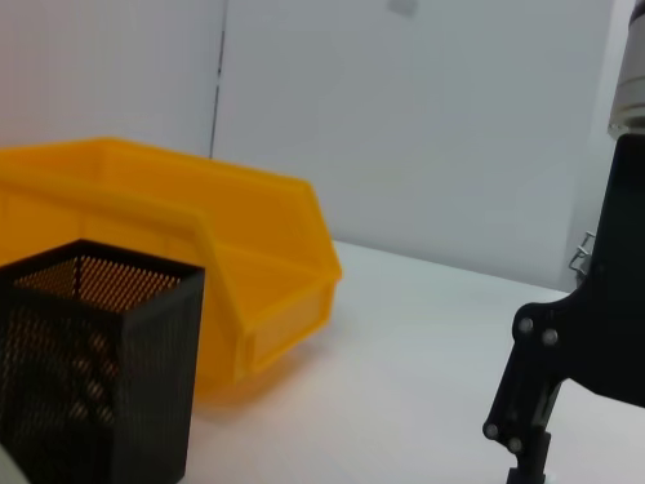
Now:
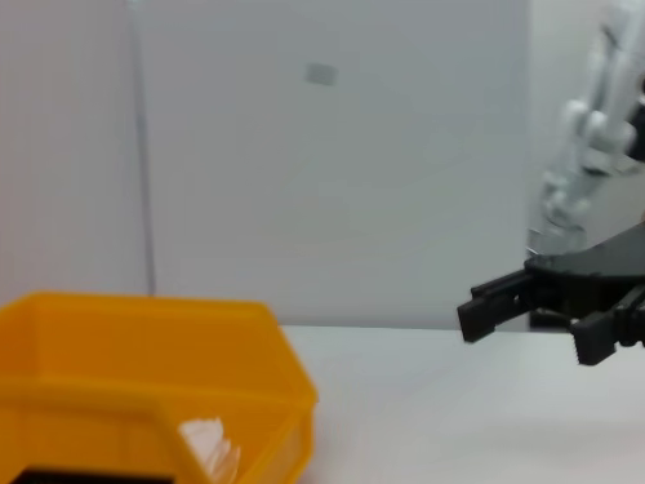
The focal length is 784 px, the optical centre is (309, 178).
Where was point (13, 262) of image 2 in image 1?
[91, 113]
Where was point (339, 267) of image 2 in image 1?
[386, 193]
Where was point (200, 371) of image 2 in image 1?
[240, 230]
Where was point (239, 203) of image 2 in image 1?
[303, 114]
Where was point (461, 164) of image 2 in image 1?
[523, 114]
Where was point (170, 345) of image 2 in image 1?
[218, 203]
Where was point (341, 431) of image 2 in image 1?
[356, 321]
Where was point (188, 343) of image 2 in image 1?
[235, 204]
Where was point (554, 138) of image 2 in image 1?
hidden
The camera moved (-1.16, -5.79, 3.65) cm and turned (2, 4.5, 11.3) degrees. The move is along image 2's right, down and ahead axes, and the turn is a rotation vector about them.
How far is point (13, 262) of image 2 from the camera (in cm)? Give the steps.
In image 1: (91, 113)
Lens distortion: small
Without the rotation = (91, 113) rotated by (-2, -4.5, -11.3) degrees = (18, 190)
Disparity in y = 190 - 262 = -72 px
Pixels from centre = 190 - 178 = 12 px
Depth = (focal length * move down - pixels from centre * move ahead) / disparity = (784 * (-5.79) - 12 * 3.65) / (-72) = (-4539.36 - 43.8) / (-72) = -4583.16 / (-72) = 63.7 cm
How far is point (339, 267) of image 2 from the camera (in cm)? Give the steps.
In image 1: (386, 193)
Lens distortion: small
Without the rotation = (386, 193) rotated by (-2, -4.5, -11.3) degrees = (329, 211)
Disparity in y = 211 - 267 = -56 px
Pixels from centre = 211 - 178 = 33 px
Depth = (focal length * move down - pixels from centre * move ahead) / disparity = (784 * (-5.79) - 33 * 3.65) / (-56) = (-4539.36 - 120.45) / (-56) = -4659.81 / (-56) = 83.2 cm
